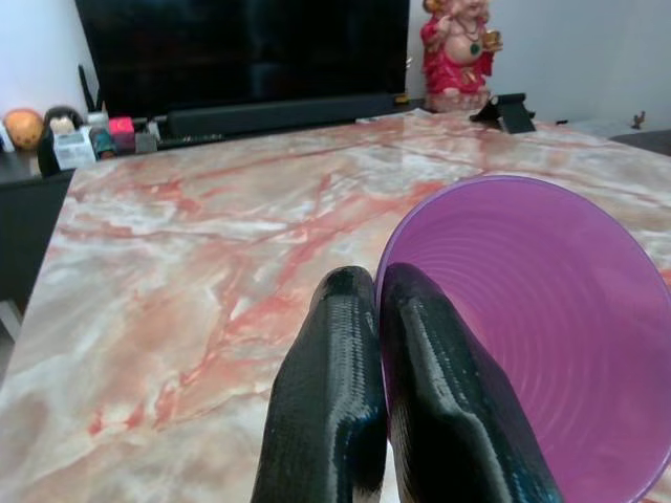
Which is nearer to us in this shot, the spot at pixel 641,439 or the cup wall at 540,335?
Going with the spot at pixel 641,439.

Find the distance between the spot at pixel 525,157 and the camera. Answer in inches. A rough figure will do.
About 26 inches from the camera.

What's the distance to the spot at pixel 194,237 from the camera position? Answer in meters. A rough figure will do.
About 0.46 meters.

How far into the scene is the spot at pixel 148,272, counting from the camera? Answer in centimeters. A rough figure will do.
40 centimeters from the camera.

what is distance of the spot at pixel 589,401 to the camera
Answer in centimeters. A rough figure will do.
Roughly 11 centimeters from the viewpoint.

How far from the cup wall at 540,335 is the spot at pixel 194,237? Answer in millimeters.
I'd say 400 millimeters.

